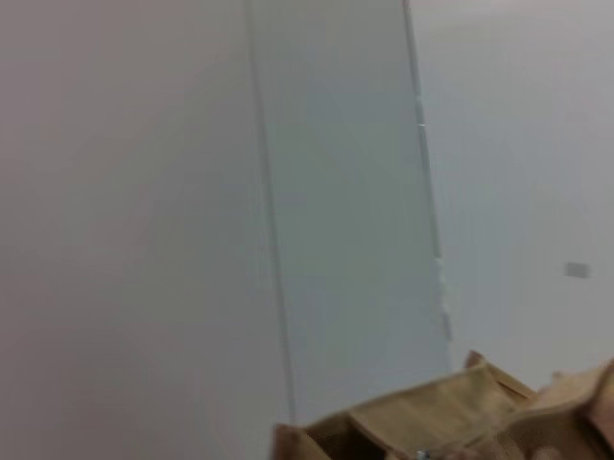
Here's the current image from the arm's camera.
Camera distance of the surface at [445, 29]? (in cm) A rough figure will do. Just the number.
92
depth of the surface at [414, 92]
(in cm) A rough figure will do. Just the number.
94
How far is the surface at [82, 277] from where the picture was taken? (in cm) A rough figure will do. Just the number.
46
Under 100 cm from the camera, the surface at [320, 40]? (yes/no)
Yes.
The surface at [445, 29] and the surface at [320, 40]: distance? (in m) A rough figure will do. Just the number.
0.27
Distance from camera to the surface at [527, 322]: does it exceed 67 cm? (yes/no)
Yes.
